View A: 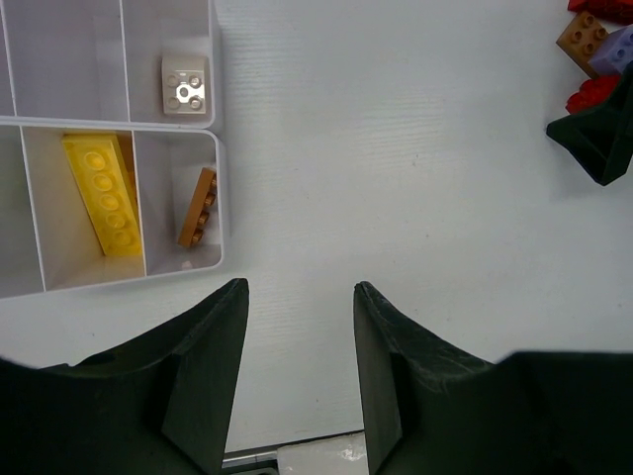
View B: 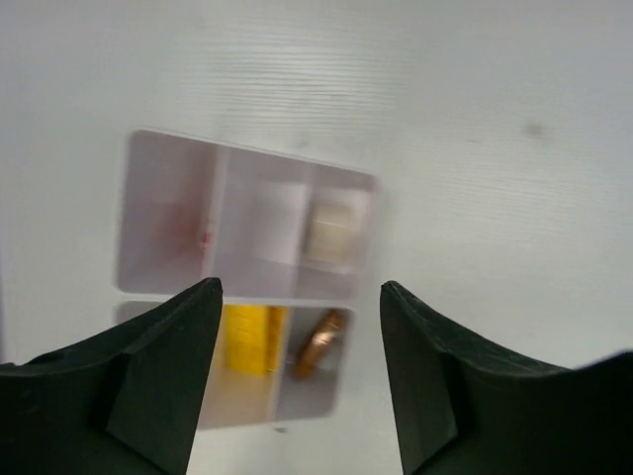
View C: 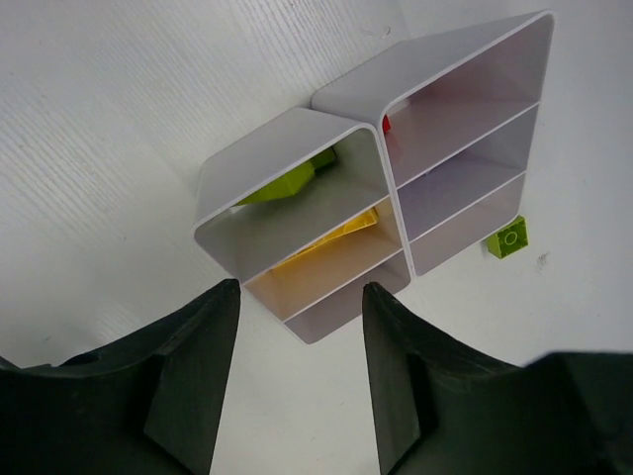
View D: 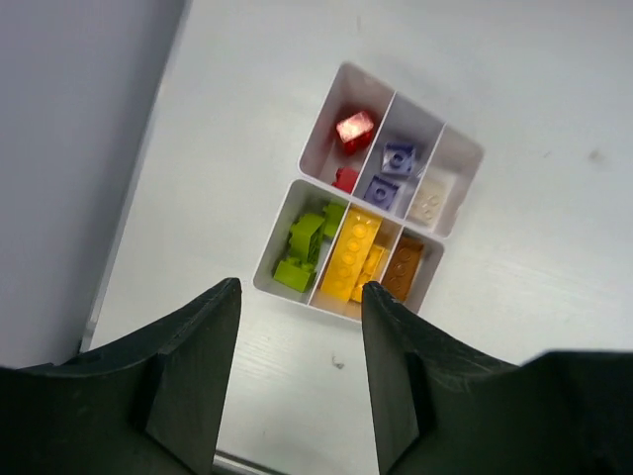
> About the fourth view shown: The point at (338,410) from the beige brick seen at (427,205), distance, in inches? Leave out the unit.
9.6
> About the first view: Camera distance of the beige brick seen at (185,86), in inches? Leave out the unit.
11.4
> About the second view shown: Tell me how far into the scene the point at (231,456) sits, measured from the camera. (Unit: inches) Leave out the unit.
15.3
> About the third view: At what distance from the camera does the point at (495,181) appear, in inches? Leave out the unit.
10.1
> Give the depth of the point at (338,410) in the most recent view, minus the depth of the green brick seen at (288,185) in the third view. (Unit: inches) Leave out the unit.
7.2
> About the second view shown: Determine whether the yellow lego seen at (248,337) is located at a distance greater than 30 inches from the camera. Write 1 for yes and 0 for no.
0
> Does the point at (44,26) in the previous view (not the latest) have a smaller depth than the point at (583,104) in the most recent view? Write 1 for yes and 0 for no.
1
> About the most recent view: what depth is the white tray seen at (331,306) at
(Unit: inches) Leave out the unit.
13.7
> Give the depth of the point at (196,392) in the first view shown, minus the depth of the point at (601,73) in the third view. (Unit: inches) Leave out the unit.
-10.0
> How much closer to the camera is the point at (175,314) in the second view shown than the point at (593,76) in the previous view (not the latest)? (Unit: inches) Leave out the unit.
9.3
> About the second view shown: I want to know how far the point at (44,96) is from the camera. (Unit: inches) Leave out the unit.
13.2
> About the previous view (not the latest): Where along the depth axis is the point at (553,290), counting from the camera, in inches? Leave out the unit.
17.0
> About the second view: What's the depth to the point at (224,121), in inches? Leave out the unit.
12.9
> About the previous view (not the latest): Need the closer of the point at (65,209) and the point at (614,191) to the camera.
point at (65,209)
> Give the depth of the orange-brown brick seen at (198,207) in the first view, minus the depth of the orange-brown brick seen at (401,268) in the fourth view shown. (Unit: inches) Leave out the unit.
-3.7
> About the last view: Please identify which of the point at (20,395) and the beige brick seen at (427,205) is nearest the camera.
point at (20,395)
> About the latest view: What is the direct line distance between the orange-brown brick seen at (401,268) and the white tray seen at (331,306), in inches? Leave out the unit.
3.5
